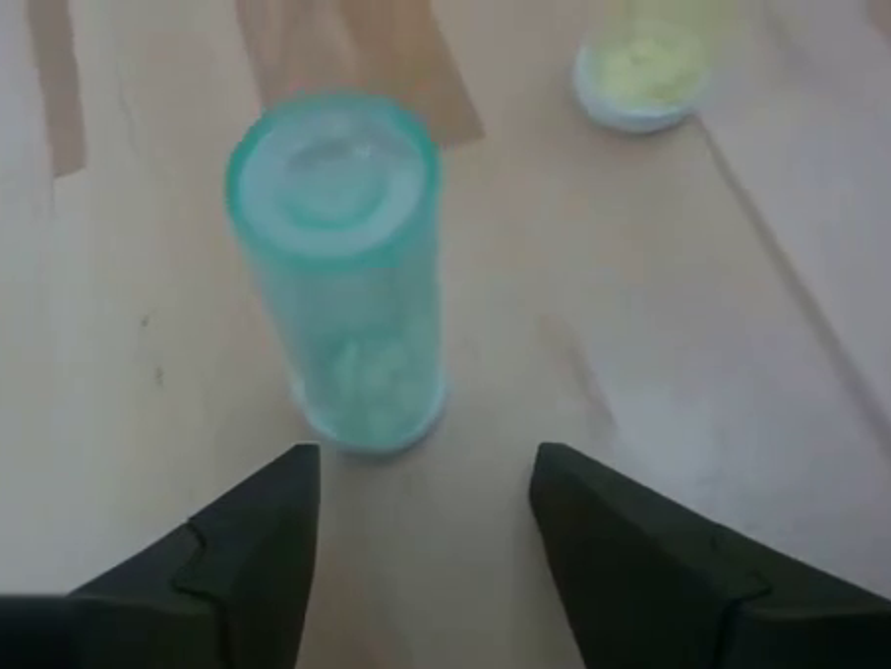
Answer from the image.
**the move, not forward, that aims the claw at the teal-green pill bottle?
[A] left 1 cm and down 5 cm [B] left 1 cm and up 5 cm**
[B] left 1 cm and up 5 cm

